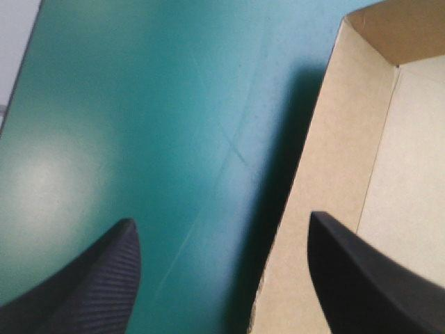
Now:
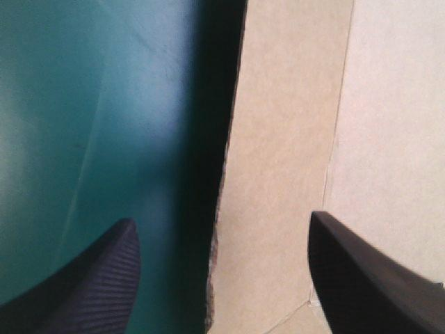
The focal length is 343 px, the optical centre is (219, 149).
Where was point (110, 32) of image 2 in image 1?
[222, 153]
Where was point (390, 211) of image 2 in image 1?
hidden
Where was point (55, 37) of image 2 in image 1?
[195, 152]
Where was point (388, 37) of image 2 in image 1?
[402, 181]
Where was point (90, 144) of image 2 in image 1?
[197, 212]
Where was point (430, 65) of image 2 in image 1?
[437, 206]
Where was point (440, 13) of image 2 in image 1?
out of view
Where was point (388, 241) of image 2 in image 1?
out of view
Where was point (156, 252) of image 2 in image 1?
[219, 291]
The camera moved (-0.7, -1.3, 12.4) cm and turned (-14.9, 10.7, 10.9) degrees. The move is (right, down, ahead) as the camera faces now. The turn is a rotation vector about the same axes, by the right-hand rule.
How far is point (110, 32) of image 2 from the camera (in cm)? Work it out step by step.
Same point in image 1: (222, 153)
Lens distortion: small
With the camera's turn undone = (222, 153) rotated by (14.9, -10.7, -10.9) degrees = (148, 67)
Shift in x = 148 - 110 = 38 px
Pixels from centre = 148 - 219 = -71 px
Depth = (focal length * move right - pixels from centre * move ahead) / shift = (343 * (-0.7) - (-71) * 12.4) / 38 = (-240.1 - (-880.4)) / 38 = 640.3 / 38 = 16.8 cm
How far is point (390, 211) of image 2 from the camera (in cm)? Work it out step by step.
Same point in image 1: hidden, so can't triangulate
Estimated depth ≈ 25.7 cm
